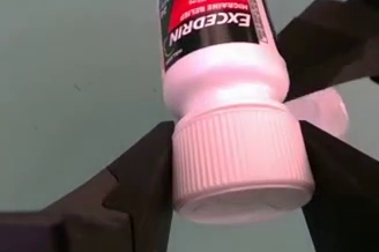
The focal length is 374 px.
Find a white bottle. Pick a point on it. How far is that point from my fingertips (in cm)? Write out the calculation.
Where the fingertips would meet: at (231, 134), depth ≈ 10.9 cm
White bottle: at (227, 81), depth ≈ 9.5 cm
Forward = object depth − fingertip depth = 9.5 − 10.9 = -1.4 cm
Right of the fingertips ≈ -0.3 cm
Down from the fingertips ≈ -1.6 cm
Straight-line distance = √(forward² + right² + down²) = √((-1.4)² + (-0.3)² + (-1.6)²) = 2.1 cm
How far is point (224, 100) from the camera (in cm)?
9.2
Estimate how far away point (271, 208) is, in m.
0.091
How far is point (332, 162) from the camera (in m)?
0.078
